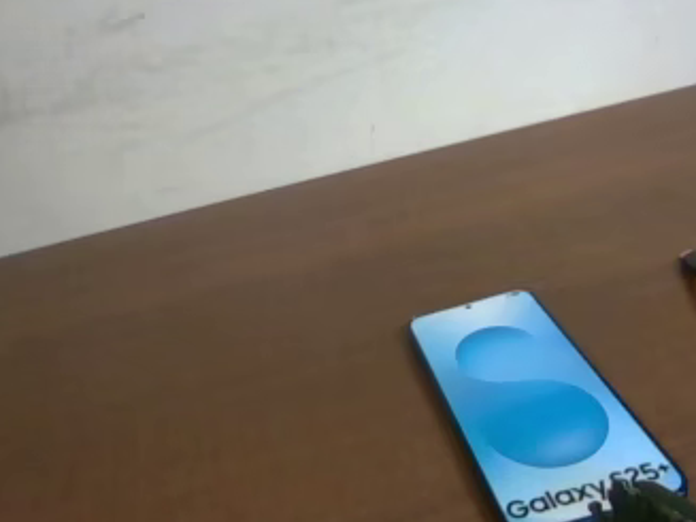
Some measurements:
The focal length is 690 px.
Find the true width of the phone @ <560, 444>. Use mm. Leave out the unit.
75
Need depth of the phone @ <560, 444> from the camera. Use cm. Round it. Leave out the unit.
31
